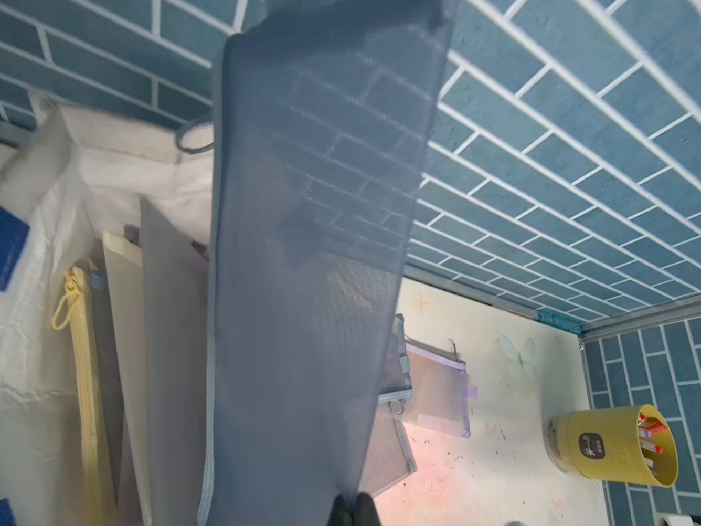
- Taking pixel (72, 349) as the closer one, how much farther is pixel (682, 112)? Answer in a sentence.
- Pixel (682, 112) is more remote from the camera than pixel (72, 349) by 0.068 metres.
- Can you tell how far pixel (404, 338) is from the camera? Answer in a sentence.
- Pixel (404, 338) is at a depth of 0.552 metres.
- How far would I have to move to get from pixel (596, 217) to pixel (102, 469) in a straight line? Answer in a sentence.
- From pixel (596, 217) to pixel (102, 469) it is 0.611 metres.
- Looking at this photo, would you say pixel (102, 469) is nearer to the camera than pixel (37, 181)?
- No
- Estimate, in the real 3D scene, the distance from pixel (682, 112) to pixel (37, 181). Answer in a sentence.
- The actual distance between pixel (682, 112) and pixel (37, 181) is close to 0.530 metres.
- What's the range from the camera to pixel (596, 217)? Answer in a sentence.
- Pixel (596, 217) sits 0.491 metres from the camera.
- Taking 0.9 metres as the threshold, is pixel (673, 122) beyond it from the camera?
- No
